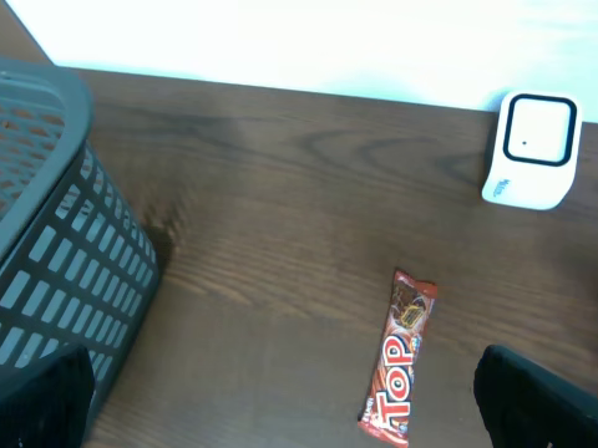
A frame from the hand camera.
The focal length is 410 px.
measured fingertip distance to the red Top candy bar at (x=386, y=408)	0.370 meters
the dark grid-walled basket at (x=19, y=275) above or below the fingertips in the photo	above
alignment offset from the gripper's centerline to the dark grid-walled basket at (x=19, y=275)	0.181 meters to the left, 0.082 meters down
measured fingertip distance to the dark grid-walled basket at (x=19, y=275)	0.256 meters
